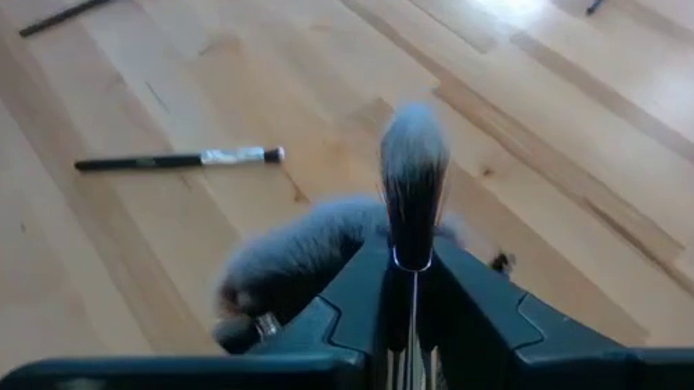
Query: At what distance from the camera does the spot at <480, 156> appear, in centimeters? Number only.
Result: 29.3
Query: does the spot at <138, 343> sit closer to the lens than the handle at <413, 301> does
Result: no
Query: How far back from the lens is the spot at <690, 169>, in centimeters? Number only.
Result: 27.7
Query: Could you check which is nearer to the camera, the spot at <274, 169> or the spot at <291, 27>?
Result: spot at <274, 169>
